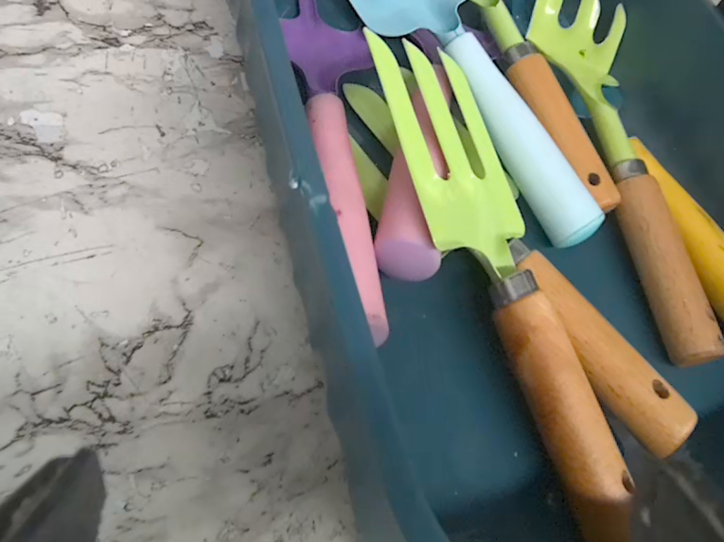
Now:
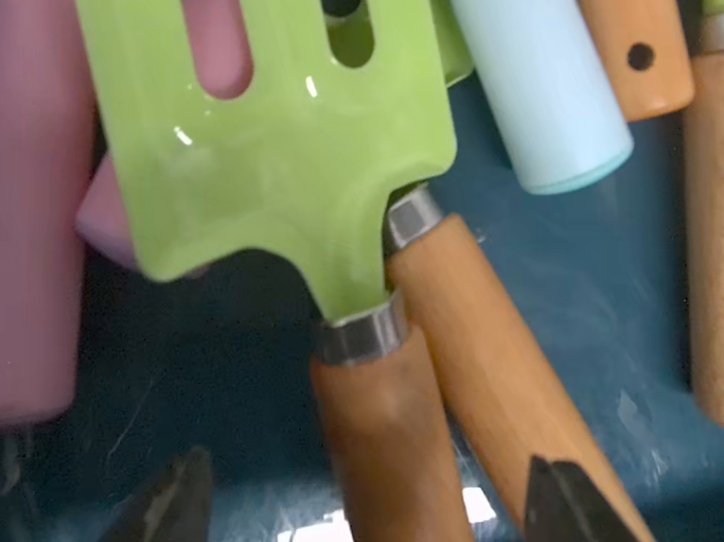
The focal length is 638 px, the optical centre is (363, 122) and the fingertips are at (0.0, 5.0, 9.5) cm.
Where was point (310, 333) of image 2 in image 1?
[487, 296]
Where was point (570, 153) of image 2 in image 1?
[575, 220]
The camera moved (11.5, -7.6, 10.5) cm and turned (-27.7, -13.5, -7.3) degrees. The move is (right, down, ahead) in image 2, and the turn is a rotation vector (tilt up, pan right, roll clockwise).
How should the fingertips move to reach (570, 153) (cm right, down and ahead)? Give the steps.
Match in image 1: (575, 220)
Lens distortion: small
Corrected for the turn = (575, 220) rotated by (27.7, 13.5, 7.3) degrees = (778, -63)
Shift in y = -63 - 153 = -216 px
Pixels from centre = -63 - 122 = -185 px
Depth = (focal length * move down - pixels from centre * move ahead) / shift = (638 * (-7.6) - (-185) * 10.5) / (-216) = (-4848.8 - (-1942.5)) / (-216) = -2906.3 / (-216) = 13.5 cm
Right of the camera = (x - centre x) * depth / focal length = (570 - 363) * 13.5 / 638 = 4.4 cm
Down from the camera = (y - centre y) * depth / focal length = (153 - 122) * 13.5 / 638 = 0.7 cm
From the fingertips = (right, down, depth) - fingertips = (4.4, 0.7, 13.5) - (0.0, 5.0, 9.5) = (4.4, -4.3, 4.0) cm
If I closed now, would that point be between the fingertips? no
